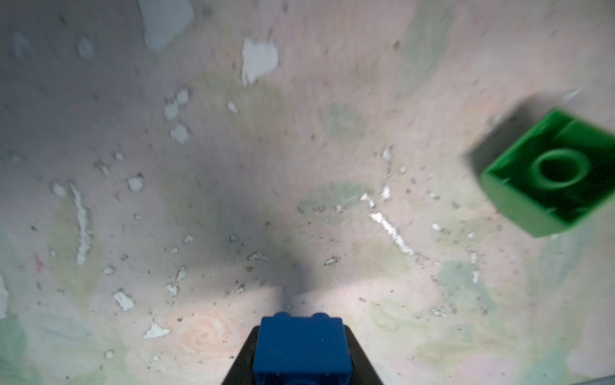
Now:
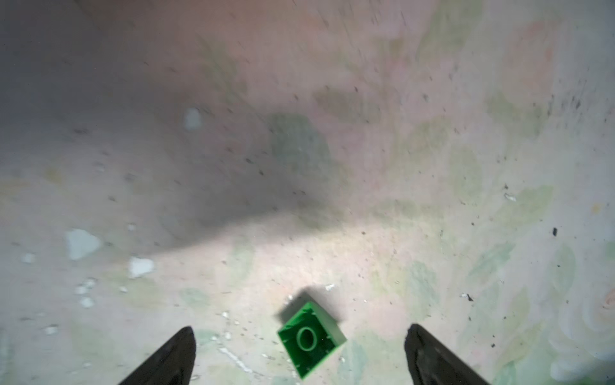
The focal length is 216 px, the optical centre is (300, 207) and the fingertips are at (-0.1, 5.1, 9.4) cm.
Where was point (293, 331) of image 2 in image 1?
[519, 165]
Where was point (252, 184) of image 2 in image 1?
out of view
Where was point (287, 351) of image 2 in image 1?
[512, 198]
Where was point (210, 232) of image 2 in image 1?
out of view
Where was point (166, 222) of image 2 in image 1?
out of view
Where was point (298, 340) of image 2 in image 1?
[536, 175]
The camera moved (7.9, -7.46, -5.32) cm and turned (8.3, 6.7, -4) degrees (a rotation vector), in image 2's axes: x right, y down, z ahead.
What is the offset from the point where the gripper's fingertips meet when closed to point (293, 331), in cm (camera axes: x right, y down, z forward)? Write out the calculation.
Same point in image 1: (519, 165)
Lens distortion: small
Corrected for the turn = (519, 165) rotated by (-8.3, -6.7, 4) degrees = (472, 212)
Parallax in x = 472 - 293 = 179 px
Pixels from centre = 472 - 300 = 172 px
Depth = (focal length * move right - pixels from centre * move ahead) / parallax = (216 * 7.9 - 172 * (-5.32)) / 179 = (1706.4 - (-915.04)) / 179 = 2621.44 / 179 = 14.6 cm
Right of the camera ~ -0.4 cm
Down from the camera ~ 7.7 cm
From the fingertips = (right, down, depth) - fingertips = (-0.4, 7.7, 14.6) - (-0.1, 5.1, 9.4) = (-0.3, 2.6, 5.2) cm
If I closed now, would that point be between the fingertips? no
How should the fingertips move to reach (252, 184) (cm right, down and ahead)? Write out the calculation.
Same point in image 1: out of view, so can't triangulate
Depth ~ 13.4 cm
Right of the camera = (x - centre x) * depth / focal length = (252 - 300) * 13.4 / 216 = -3.0 cm
Down from the camera = (y - centre y) * depth / focal length = (184 - 207) * 13.4 / 216 = -1.4 cm
From the fingertips = (right, down, depth) - fingertips = (-3.0, -1.4, 13.4) - (-0.1, 5.1, 9.4) = (-2.9, -6.5, 4.0) cm
If I closed now, would that point be between the fingertips? no
